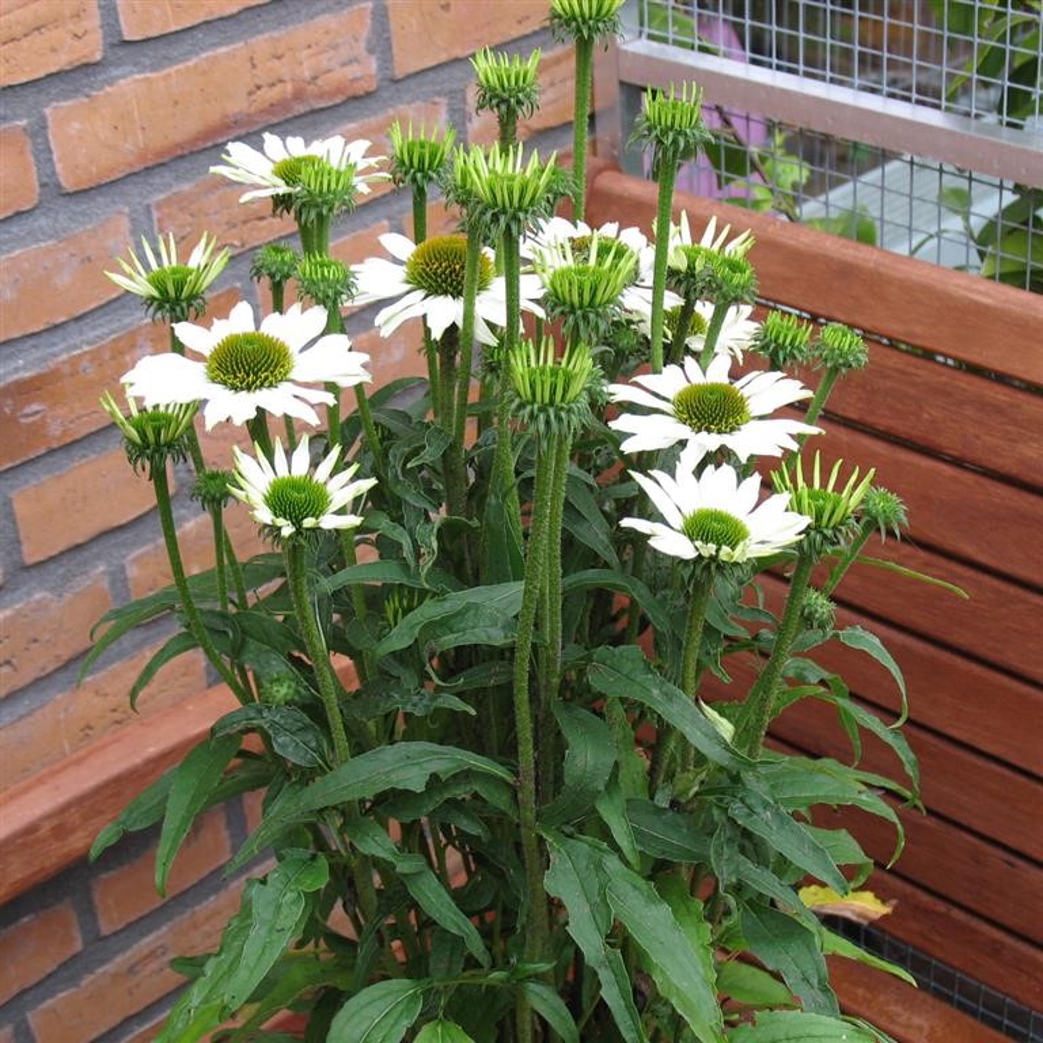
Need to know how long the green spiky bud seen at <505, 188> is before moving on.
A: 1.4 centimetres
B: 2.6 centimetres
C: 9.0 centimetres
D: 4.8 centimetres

D

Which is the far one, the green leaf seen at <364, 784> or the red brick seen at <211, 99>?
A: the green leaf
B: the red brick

B

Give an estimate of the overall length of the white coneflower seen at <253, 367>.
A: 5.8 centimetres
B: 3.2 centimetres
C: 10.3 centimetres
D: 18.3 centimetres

C

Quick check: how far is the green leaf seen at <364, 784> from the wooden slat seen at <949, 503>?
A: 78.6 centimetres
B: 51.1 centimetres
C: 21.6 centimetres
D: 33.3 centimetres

B

